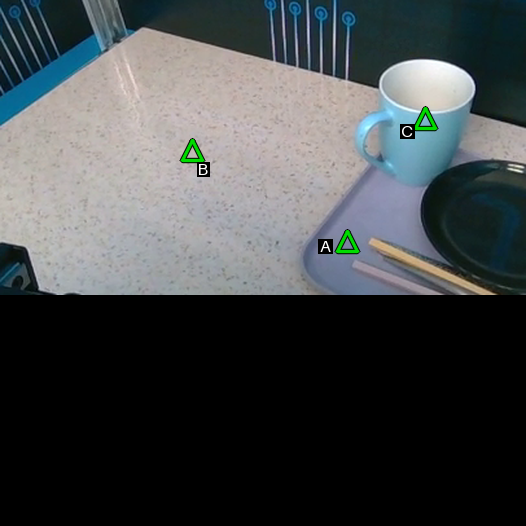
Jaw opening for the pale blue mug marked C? About 8.3 centimeters, judging by the image.
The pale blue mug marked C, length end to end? 11.7 centimeters end to end.
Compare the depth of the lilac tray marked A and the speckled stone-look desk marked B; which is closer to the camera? The nearer one is the lilac tray.
